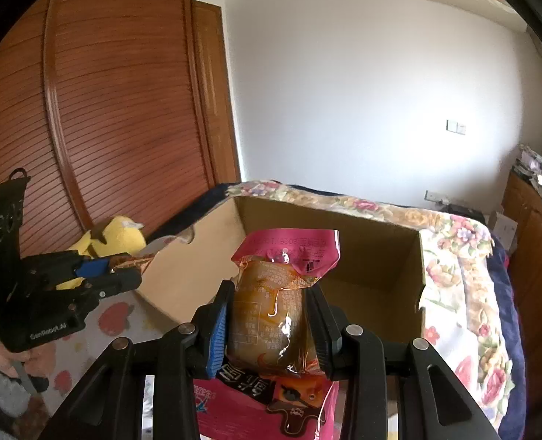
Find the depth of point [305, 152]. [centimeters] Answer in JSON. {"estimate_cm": 192.5}
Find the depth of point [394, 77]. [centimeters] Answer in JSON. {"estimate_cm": 123.9}
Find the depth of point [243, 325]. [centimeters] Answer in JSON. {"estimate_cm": 8.6}
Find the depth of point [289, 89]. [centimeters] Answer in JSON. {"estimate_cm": 167.3}
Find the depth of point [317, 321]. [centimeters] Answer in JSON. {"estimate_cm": 8.1}
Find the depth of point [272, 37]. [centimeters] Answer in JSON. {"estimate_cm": 145.9}
